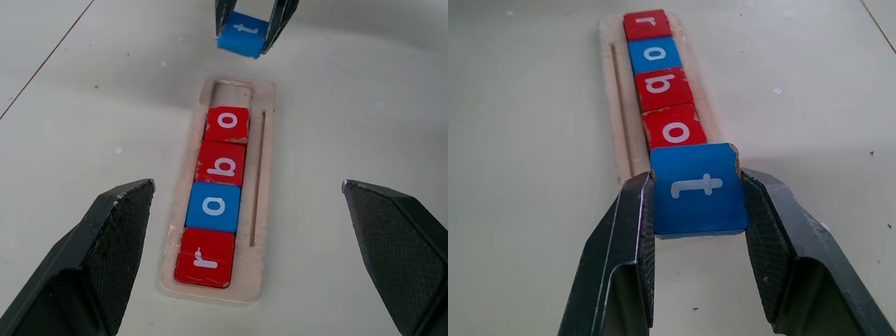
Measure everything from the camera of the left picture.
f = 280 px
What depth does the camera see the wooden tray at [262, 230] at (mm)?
171 millimetres
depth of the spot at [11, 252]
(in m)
0.165 metres
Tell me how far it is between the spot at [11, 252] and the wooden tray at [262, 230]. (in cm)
15.3 centimetres
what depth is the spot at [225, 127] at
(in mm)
196 millimetres
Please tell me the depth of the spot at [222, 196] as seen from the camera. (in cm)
17.4 centimetres
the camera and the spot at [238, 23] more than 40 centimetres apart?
Nope
